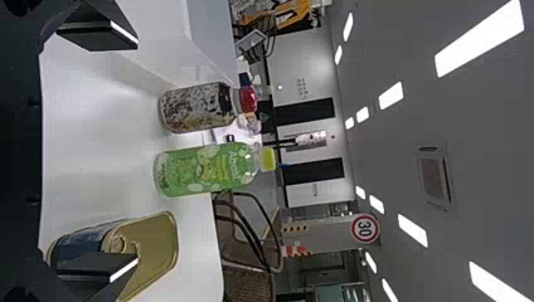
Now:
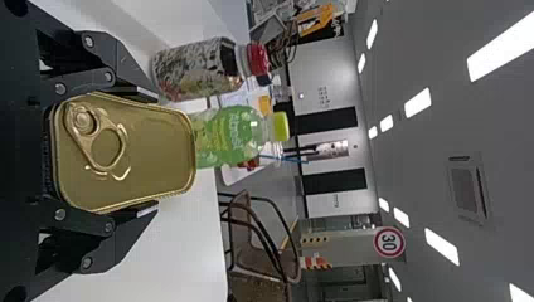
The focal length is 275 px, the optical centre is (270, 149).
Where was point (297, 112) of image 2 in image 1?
[276, 104]
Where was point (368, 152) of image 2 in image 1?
[345, 142]
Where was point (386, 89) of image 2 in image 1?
[361, 82]
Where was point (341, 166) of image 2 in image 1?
[320, 156]
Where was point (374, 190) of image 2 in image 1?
[351, 179]
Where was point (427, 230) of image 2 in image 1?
[400, 216]
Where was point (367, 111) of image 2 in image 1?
[344, 102]
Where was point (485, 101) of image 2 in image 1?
[450, 96]
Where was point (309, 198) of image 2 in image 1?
[289, 188]
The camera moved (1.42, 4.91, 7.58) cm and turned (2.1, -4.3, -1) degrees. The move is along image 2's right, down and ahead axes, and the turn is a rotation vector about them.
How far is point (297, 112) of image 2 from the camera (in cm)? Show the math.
Match in image 1: (276, 104)
Lens distortion: small
Without the rotation = (276, 104) rotated by (-2.1, 4.3, 1) degrees = (297, 114)
Parallax in y = 114 - 112 = 2 px, too small to triangulate
Estimated depth ≈ 875.1 cm
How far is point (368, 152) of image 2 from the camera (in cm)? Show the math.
Match in image 1: (345, 142)
Lens distortion: small
Without the rotation = (345, 142) rotated by (-2.1, 4.3, 1) degrees = (368, 154)
Parallax in y = 154 - 152 = 2 px, too small to triangulate
Estimated depth ≈ 825.7 cm
